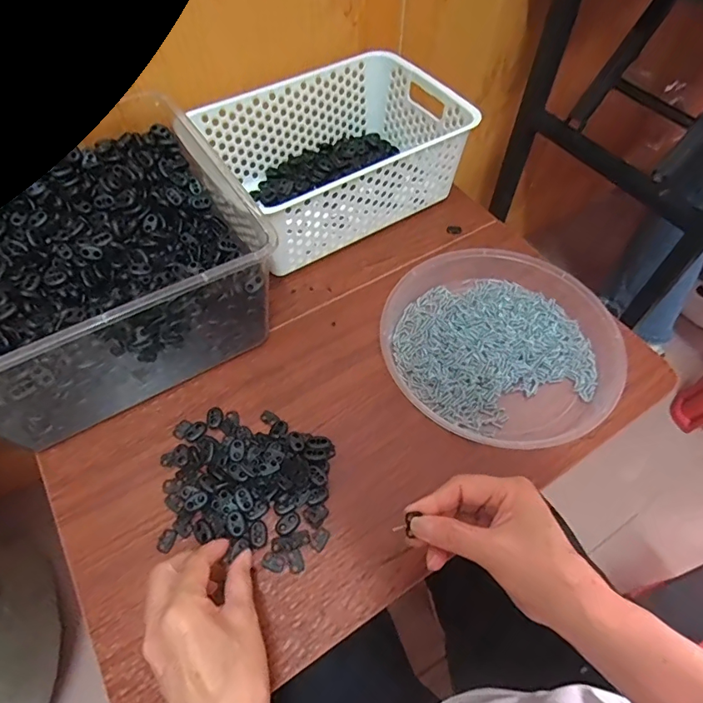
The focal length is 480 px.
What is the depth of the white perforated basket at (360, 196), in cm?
59.2
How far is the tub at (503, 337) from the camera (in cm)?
49.3
